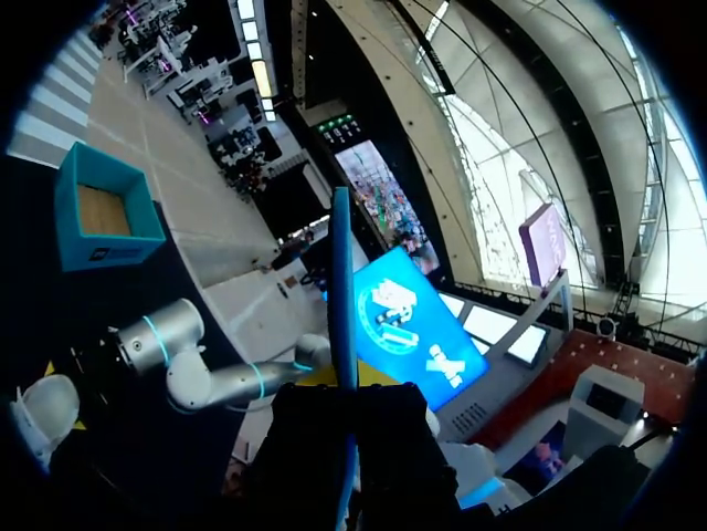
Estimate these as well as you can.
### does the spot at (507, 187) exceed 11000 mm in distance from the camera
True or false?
False

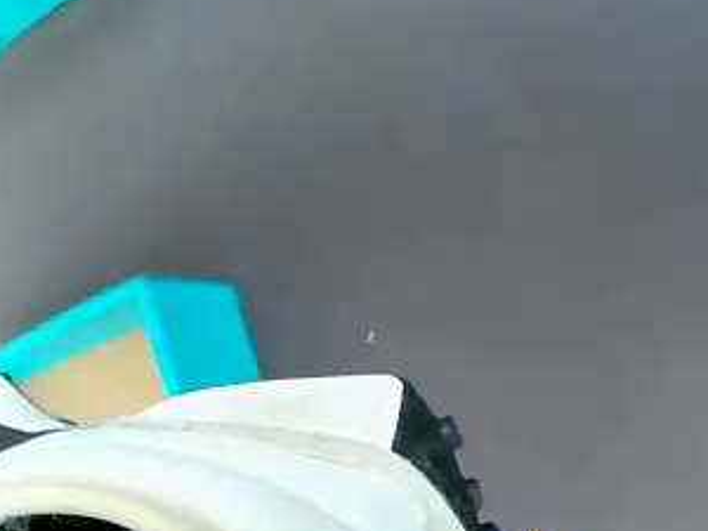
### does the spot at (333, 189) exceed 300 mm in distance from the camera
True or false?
True

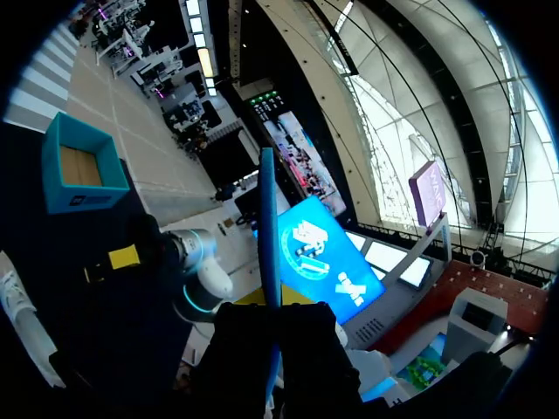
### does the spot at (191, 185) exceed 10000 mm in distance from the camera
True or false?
False

